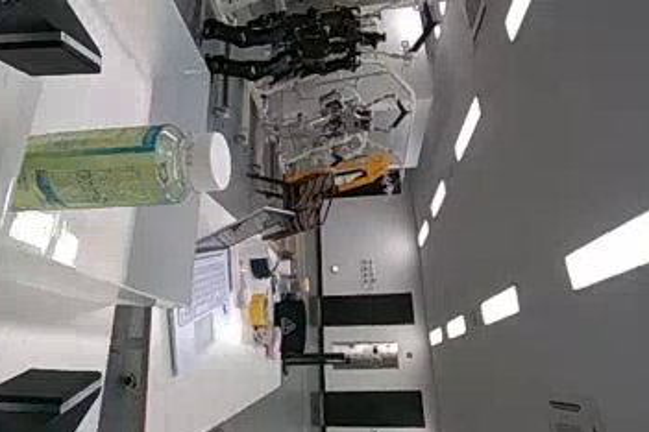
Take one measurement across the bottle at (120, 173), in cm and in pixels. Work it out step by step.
True span ≈ 5.2 cm
Edges: (118, 128), (122, 205)
Span in pixels = sqrt((122 - 118)^2 + (205 - 128)^2) = 77 px
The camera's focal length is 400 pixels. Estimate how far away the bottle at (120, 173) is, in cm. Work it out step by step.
Depth = focal length * true span / span in pixels = 400 * 5.2 / 77 = 27.0 cm
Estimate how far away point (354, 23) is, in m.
2.717
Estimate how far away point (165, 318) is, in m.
0.796
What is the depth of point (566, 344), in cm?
317.0
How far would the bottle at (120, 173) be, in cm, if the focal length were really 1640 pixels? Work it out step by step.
Depth = focal length * true span / span in pixels = 1640 * 5.2 / 77 = 110.8 cm
